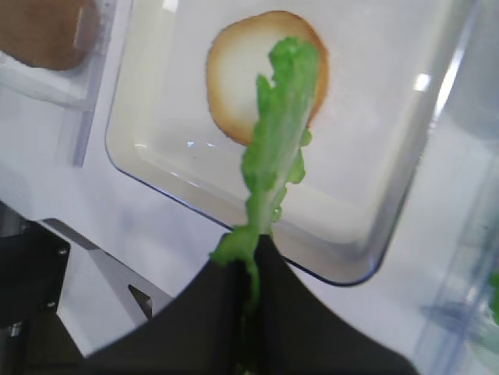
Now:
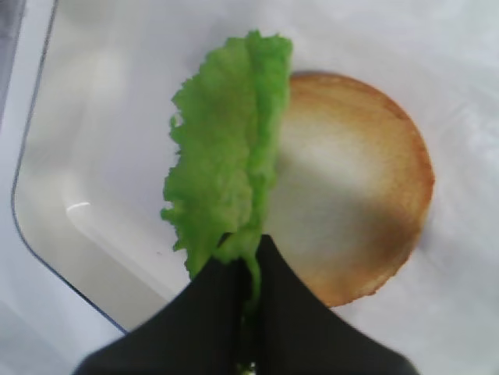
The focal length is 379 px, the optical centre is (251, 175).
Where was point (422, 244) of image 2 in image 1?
[337, 90]
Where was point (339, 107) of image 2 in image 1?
[278, 21]
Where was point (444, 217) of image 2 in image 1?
[344, 70]
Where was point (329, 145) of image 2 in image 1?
[276, 41]
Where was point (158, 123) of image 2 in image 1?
[190, 72]
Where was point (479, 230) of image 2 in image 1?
[362, 71]
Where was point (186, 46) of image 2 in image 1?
[203, 24]
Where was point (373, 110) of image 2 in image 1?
[294, 18]
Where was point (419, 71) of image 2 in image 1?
[317, 0]
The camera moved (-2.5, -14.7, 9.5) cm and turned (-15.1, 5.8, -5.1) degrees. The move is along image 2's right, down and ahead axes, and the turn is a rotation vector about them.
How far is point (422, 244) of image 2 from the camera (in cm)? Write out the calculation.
In image 1: (337, 90)
Lens distortion: small
With the camera's turn undone = (337, 90) rotated by (15.1, -5.8, 5.1) degrees = (316, -14)
Disparity in y = -14 - 244 = -258 px
Pixels from centre = -14 - 175 = -189 px
Depth = (focal length · move down - pixels from centre · move ahead) / disparity = (379 · (-14.7) - (-189) · 9.5) / (-258) = (-5571.3 - (-1795.5)) / (-258) = -3775.8 / (-258) = 14.6 cm
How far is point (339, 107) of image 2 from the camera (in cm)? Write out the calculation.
In image 1: (278, 21)
Lens distortion: small
With the camera's turn undone = (278, 21) rotated by (15.1, -5.8, 5.1) degrees = (261, -110)
Disparity in y = -110 - 107 = -217 px
Pixels from centre = -110 - 175 = -285 px
Depth = (focal length · move down - pixels from centre · move ahead) / disparity = (379 · (-14.7) - (-285) · 9.5) / (-217) = (-5571.3 - (-2707.5)) / (-217) = -2863.8 / (-217) = 13.2 cm
